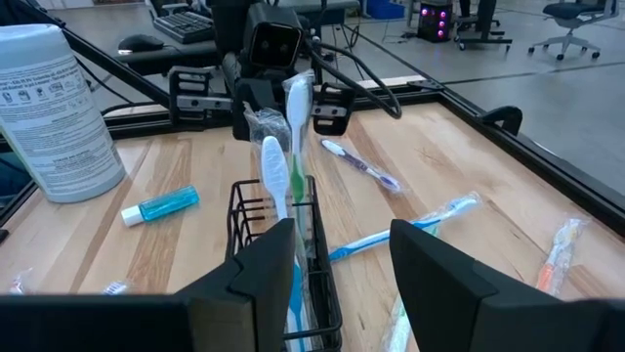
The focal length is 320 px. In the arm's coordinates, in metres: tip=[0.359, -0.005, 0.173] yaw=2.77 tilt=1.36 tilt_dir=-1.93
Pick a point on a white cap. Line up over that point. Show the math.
White cap: pixel (131, 214)
Spot straight below the gripper: below the image
Error right in the image ≈ -0.245 m
Error up in the image ≈ 0.218 m
Image right, in the arm's axes = (cos(yaw), sin(yaw)) = (cos(2.77), sin(2.77)) = (-0.932, 0.363)
Image up, in the arm's axes = (-sin(yaw), cos(yaw)) = (-0.363, -0.932)
Move = error right × image right + error up × image up = -0.245 × (-0.932, 0.363) + 0.218 × (-0.363, -0.932) = (0.149, -0.292) m
Goal = tip + move = (0.359, -0.005) + (0.149, -0.292) = (0.508, -0.297) m
Distance to move = √(0.149² + (-0.292)²) = 0.328 m
Already lined up (within 0.02 m)? 0.328 ≥ 0.02, so no
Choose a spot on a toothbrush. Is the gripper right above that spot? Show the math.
Toothbrush: pixel (389, 182)
Spot straight below the gripper: below the image
Error right in the image ≈ 0.084 m
Error up in the image ≈ 0.286 m
Image right, in the arm's axes = (cos(yaw), sin(yaw)) = (cos(2.77), sin(2.77)) = (-0.932, 0.363)
Image up, in the arm's axes = (-sin(yaw), cos(yaw)) = (-0.363, -0.932)
Move = error right × image right + error up × image up = 0.084 × (-0.932, 0.363) + 0.286 × (-0.363, -0.932) = (-0.182, -0.236) m
Goal = tip + move = (0.359, -0.005) + (-0.182, -0.236) = (0.177, -0.241) m
Distance to move = √((-0.182)² + (-0.236)²) = 0.298 m
Lined up (within 0.02 m)? 0.298 ≥ 0.02, so no
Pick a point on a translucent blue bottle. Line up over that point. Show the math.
Translucent blue bottle: pixel (168, 203)
Spot straight below the gripper: below the image
Error right in the image ≈ -0.206 m
Error up in the image ≈ 0.237 m
Image right, in the arm's axes = (cos(yaw), sin(yaw)) = (cos(2.77), sin(2.77)) = (-0.932, 0.363)
Image up, in the arm's axes = (-sin(yaw), cos(yaw)) = (-0.363, -0.932)
Move = error right × image right + error up × image up = -0.206 × (-0.932, 0.363) + 0.237 × (-0.363, -0.932) = (0.106, -0.296) m
Goal = tip + move = (0.359, -0.005) + (0.106, -0.296) = (0.465, -0.301) m
Distance to move = √(0.106² + (-0.296)²) = 0.314 m
Already lined up (within 0.02 m)? 0.314 ≥ 0.02, so no
